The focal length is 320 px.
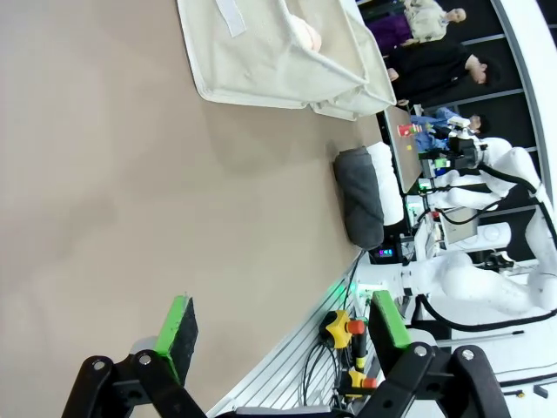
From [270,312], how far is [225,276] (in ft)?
0.30

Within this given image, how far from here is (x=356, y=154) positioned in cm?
60.5

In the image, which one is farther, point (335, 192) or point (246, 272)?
point (335, 192)

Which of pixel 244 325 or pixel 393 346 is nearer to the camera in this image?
pixel 393 346

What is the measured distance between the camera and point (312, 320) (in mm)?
758

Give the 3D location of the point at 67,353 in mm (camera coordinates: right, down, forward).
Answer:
(-154, 102, 178)

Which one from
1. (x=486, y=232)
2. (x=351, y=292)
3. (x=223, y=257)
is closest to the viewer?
(x=223, y=257)

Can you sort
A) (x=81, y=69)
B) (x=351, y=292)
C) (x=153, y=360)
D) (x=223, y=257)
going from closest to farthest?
1. (x=153, y=360)
2. (x=81, y=69)
3. (x=223, y=257)
4. (x=351, y=292)

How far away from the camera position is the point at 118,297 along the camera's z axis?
227 millimetres

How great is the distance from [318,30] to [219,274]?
1.533 feet

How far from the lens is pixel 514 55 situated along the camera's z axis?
287.6 centimetres

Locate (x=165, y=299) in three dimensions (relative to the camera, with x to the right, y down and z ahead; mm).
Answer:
(-102, 77, 266)

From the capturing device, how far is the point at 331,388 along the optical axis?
78.3cm

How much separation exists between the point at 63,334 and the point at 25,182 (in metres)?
0.11

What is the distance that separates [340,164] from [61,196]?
0.52 meters

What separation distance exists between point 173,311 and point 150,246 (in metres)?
0.16

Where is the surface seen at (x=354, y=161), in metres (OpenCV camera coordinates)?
(0.150, -0.102, 0.602)

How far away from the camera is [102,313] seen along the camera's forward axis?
0.21 m

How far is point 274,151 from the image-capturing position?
0.46 metres

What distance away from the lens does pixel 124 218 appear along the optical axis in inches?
9.68

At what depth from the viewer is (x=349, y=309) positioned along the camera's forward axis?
927mm

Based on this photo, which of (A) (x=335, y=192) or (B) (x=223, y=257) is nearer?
(B) (x=223, y=257)

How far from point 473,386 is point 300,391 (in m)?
0.70
